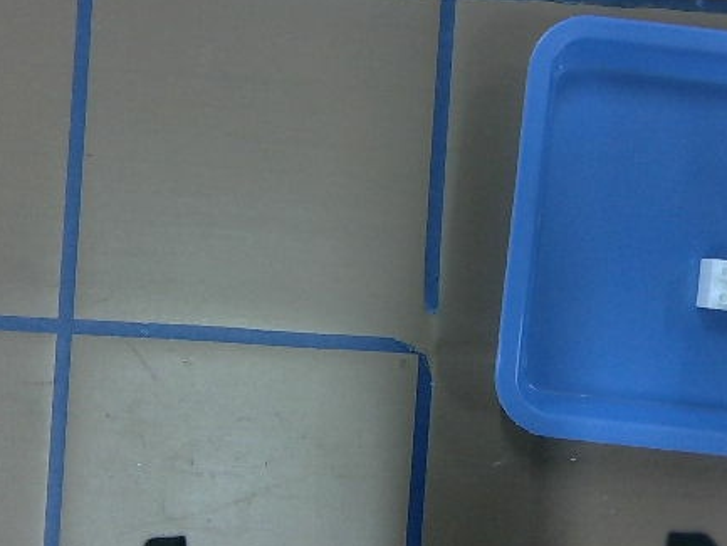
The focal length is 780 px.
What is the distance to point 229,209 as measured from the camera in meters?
0.518

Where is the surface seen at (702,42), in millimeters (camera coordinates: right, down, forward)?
(214, -145, 487)

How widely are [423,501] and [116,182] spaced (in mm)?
295

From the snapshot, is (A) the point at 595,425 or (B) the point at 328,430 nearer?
(A) the point at 595,425

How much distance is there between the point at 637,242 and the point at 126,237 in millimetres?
340

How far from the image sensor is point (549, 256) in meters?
0.517

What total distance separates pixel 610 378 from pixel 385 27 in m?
0.278

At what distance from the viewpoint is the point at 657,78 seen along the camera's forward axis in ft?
1.688

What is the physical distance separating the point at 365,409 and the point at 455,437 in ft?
0.208

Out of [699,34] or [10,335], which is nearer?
[699,34]

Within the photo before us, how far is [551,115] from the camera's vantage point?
0.515 metres

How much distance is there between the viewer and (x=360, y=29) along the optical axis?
0.517 meters

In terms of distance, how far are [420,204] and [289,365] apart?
138mm

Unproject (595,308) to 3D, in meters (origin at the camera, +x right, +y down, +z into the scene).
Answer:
(0.154, 0.023, 0.518)

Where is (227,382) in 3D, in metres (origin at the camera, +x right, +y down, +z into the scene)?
(-0.090, 0.073, 0.520)

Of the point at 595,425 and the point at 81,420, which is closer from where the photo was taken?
the point at 595,425

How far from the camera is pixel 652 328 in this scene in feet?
1.699

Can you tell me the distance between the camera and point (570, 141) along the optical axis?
51.6 centimetres

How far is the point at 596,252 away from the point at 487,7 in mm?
179

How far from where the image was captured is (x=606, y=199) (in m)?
0.517

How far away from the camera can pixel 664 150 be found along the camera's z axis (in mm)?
516
